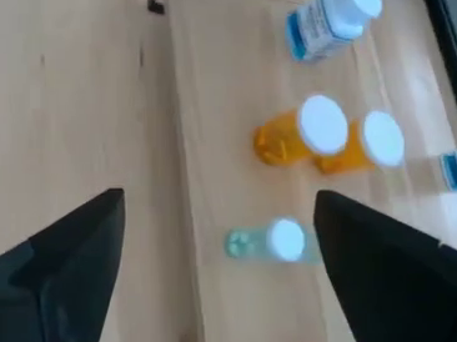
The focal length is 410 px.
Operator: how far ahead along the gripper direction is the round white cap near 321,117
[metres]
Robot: Around 0.190 m forward.
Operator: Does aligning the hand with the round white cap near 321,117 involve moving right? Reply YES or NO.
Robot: YES.
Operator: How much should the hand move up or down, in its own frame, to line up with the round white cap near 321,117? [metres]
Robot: Shift 0.037 m down.
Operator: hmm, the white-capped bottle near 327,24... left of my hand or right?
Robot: Right, I think.
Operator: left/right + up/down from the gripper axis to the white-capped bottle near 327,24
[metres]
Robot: It's 0.114 m right and 0.024 m up.
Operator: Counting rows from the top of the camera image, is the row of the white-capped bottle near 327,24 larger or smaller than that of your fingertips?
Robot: The row number is smaller for the white-capped bottle near 327,24.
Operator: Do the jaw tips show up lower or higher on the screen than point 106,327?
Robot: The jaw tips are higher in the photo.
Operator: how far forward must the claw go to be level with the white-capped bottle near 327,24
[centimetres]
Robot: 27.0 cm more.
